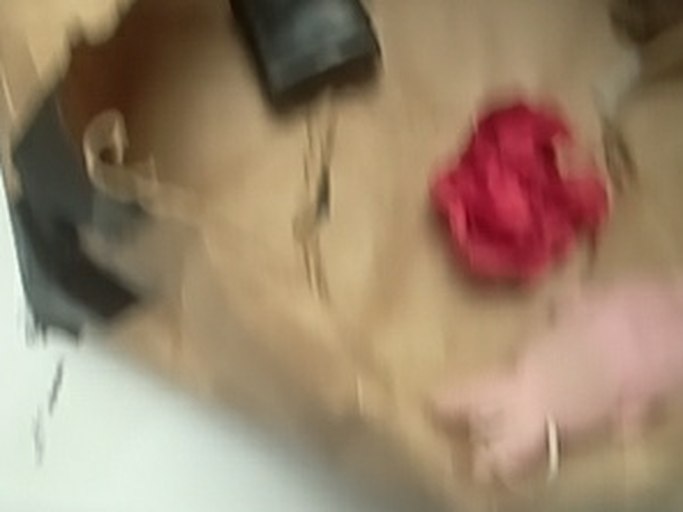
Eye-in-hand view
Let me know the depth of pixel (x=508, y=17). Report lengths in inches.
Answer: Close to 11.6 in.
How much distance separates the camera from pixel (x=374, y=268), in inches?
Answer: Depth: 10.9 in.
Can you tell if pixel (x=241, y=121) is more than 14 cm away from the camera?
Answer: yes
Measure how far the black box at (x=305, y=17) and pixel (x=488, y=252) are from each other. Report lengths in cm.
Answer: The distance is about 10.0 cm.
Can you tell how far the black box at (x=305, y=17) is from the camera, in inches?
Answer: Roughly 10.5 in.
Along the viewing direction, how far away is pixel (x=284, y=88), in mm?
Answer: 264 mm from the camera.
